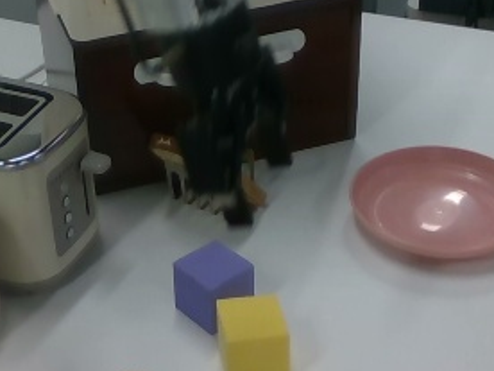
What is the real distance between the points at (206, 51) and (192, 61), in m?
0.014
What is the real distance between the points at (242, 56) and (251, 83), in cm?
5.0
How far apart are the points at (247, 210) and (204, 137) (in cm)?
8.1
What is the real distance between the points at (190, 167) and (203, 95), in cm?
5.5
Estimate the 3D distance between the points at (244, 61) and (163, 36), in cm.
6.5
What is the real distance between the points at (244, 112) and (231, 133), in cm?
1.9
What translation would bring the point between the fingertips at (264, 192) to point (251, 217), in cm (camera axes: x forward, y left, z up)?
-4.3, 1.6, -1.7
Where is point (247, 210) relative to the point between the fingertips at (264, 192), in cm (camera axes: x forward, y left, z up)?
-4.7, 1.9, -1.1
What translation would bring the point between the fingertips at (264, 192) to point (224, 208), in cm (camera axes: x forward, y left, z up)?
-4.7, 3.7, -0.9
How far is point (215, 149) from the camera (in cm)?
81.7
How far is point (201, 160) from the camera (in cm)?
81.7
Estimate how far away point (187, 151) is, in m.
0.821
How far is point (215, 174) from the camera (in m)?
0.816
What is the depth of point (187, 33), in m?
0.832
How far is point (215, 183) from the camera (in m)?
0.819
